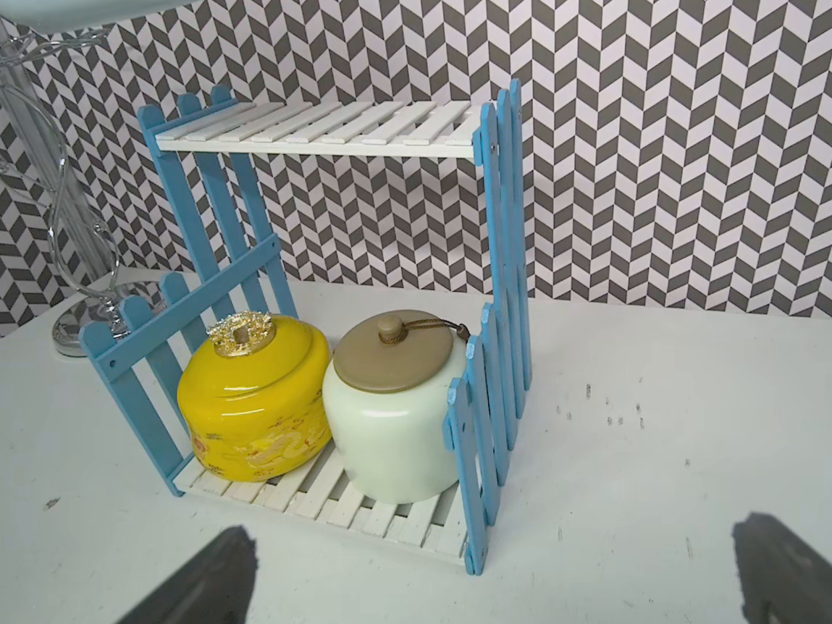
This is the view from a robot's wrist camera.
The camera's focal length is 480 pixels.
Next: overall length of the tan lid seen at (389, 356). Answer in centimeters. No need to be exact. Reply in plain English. Maybe 10 cm.
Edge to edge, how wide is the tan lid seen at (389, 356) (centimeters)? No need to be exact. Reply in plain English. I'd put it at 6 cm.
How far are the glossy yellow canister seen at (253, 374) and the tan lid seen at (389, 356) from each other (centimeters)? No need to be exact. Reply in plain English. My estimate is 11 cm.
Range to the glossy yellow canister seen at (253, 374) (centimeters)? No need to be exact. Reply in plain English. I'd say 39 cm.
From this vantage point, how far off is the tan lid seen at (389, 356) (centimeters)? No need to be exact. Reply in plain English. Approximately 38 cm.
